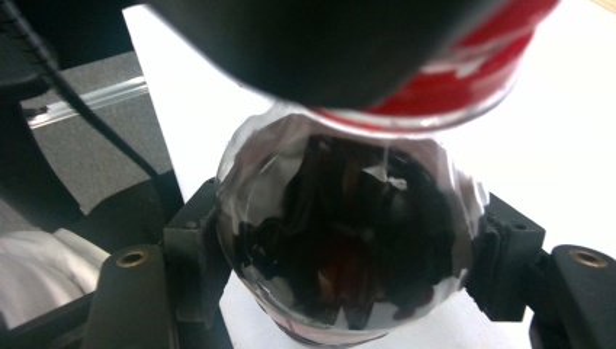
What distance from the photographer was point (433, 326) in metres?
0.196

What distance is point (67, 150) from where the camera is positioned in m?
0.966

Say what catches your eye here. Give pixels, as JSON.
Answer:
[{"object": "red label", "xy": [465, 71]}]

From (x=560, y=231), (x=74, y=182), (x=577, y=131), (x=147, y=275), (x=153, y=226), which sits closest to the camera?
(x=147, y=275)

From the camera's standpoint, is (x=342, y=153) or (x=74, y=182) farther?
(x=74, y=182)

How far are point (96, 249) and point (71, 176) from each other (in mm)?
779

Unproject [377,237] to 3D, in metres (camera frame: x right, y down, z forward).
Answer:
(0.016, 0.015, 0.072)

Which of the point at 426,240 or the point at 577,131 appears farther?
the point at 577,131

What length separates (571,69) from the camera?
31.2 cm

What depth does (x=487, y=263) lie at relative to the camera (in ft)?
0.273

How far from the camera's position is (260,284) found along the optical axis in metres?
0.079

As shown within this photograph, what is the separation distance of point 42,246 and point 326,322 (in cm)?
32.0

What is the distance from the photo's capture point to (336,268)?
0.242 ft

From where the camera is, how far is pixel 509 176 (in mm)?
250

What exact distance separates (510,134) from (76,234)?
0.437 meters

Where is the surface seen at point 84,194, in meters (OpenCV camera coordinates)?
(-0.629, 0.057, 0.886)

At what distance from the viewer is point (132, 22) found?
0.386 metres

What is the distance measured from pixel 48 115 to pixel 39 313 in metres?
1.099
